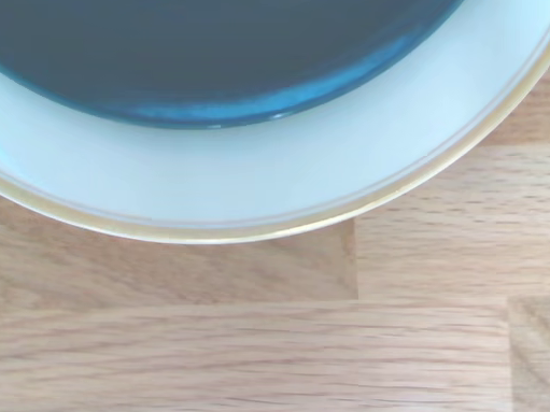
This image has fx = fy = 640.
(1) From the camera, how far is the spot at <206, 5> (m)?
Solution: About 0.197 m.
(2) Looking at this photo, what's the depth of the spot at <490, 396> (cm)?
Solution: About 20.4 cm.
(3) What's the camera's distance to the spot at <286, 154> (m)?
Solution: About 0.194 m.
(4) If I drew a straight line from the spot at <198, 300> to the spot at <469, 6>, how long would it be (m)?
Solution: About 0.124 m.
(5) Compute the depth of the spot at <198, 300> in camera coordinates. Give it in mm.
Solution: About 208 mm.
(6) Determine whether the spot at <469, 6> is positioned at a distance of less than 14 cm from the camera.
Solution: No.
